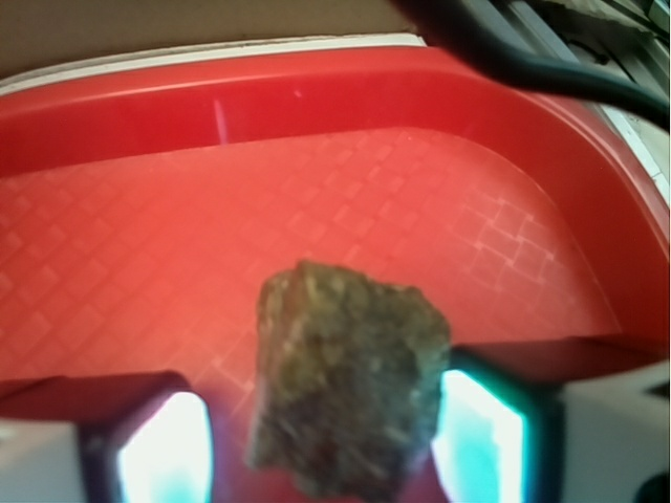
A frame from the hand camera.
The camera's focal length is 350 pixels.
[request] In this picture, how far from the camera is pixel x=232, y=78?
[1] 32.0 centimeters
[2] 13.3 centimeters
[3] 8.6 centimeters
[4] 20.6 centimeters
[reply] [3]
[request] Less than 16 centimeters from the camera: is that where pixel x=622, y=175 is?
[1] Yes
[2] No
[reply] [1]
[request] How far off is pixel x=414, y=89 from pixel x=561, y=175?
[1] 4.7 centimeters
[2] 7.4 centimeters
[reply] [1]
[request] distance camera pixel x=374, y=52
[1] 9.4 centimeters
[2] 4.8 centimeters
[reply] [1]
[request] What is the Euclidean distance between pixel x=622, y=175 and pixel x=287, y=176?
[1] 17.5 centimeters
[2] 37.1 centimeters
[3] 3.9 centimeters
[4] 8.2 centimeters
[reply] [4]
